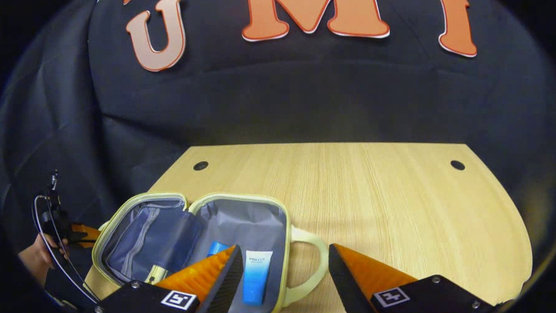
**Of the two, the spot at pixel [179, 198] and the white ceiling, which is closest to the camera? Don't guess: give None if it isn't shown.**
None

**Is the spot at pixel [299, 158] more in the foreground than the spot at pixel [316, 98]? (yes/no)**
no

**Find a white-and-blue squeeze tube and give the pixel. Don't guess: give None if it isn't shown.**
[255, 276]

